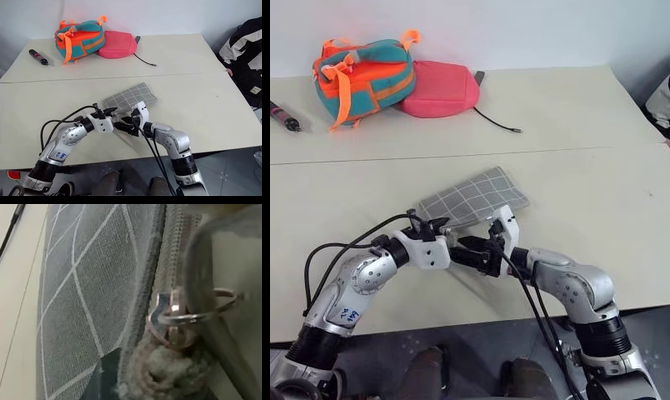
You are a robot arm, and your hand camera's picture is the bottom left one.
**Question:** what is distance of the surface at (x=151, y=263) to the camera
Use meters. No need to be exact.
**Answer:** 0.09 m from the camera.

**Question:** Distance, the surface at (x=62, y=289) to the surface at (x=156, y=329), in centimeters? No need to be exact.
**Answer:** Approximately 9 cm.

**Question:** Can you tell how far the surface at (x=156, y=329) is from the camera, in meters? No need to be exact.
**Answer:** Close to 0.06 m.

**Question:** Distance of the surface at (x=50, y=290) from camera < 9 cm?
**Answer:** No

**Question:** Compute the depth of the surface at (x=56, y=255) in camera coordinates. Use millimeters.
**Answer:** Somewhere near 160 mm.

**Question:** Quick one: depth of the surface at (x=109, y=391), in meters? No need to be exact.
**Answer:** About 0.07 m from the camera.

